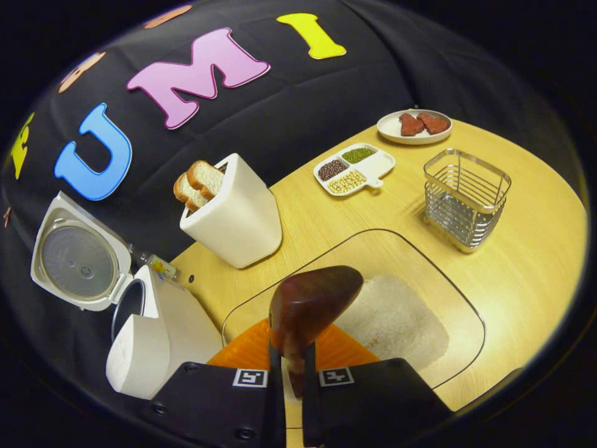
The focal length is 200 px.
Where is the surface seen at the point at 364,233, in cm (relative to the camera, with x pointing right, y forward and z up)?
(10.2, 29.7, -1.5)

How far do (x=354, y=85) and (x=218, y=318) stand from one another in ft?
2.862

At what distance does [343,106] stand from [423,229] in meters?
0.565

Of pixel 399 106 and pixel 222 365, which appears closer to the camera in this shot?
pixel 222 365

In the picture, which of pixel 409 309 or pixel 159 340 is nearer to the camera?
pixel 159 340

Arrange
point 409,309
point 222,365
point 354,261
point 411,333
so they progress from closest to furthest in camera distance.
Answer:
point 222,365
point 411,333
point 409,309
point 354,261

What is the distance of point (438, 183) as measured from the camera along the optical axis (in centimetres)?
17.8

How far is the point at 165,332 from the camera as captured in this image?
0.491 ft

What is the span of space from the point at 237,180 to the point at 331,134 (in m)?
0.443

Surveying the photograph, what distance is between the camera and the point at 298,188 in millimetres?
479

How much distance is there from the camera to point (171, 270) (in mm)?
480

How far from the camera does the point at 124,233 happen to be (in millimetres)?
496

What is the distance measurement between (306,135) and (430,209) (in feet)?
1.614

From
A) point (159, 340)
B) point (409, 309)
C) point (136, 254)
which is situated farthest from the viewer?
point (136, 254)

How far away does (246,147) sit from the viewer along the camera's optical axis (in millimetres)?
542

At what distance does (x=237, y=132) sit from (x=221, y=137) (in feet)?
0.157

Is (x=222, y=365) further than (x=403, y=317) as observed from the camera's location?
No

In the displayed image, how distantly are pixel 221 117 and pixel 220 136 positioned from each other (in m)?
0.065

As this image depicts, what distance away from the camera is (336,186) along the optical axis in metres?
0.386

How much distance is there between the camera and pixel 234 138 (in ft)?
1.678

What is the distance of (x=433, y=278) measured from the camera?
0.193 meters

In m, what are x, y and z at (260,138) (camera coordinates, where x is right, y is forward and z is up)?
(-0.111, 0.540, 0.290)

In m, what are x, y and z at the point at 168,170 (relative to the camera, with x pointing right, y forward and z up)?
(-0.382, 0.479, 0.183)
